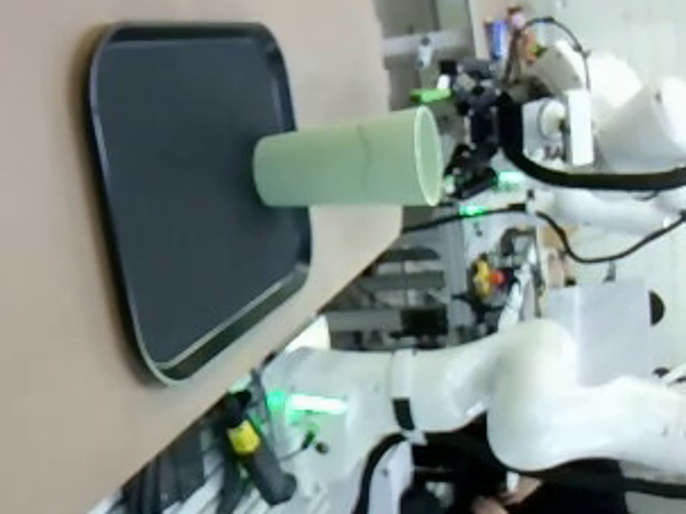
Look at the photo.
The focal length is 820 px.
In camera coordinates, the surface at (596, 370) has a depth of 2526 mm.
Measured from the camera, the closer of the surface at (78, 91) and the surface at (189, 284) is the surface at (78, 91).
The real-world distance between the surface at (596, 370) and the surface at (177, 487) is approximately 1954 mm.
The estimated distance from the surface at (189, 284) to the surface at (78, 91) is 185 mm.
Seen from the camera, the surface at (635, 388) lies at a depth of 1009 mm.
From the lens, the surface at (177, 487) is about 839 mm away.
